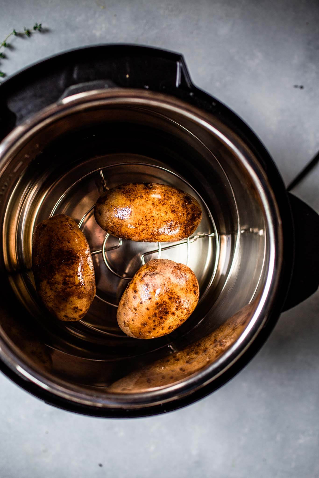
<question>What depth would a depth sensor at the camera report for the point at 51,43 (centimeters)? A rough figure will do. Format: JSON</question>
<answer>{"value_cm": 44}</answer>
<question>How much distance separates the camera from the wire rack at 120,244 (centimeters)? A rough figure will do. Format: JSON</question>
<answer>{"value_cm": 44}</answer>
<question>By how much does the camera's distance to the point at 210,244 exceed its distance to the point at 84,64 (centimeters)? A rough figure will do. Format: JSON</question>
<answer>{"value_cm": 14}</answer>
